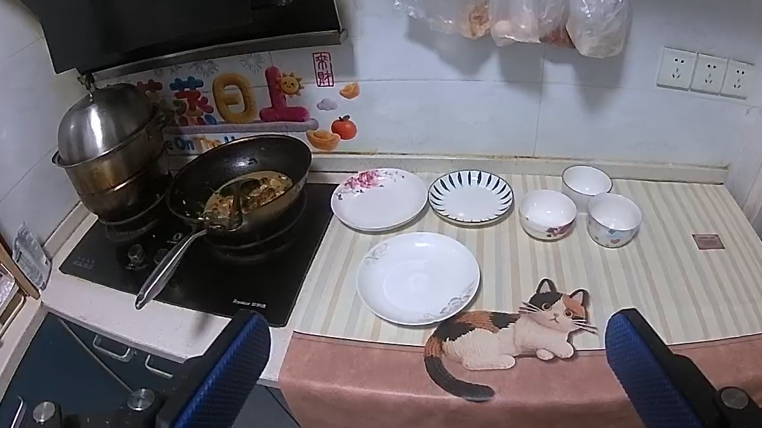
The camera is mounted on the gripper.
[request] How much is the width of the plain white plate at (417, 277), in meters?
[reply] 0.213 meters
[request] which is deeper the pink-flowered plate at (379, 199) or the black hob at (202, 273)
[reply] The pink-flowered plate
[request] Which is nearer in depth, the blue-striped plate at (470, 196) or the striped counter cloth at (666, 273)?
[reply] The striped counter cloth
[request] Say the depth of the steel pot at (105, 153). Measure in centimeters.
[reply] 65.7 centimeters
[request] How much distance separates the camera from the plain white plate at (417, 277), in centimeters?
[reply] 71.5 centimeters
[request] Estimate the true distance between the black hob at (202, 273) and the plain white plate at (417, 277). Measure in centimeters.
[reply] 42.7 centimeters
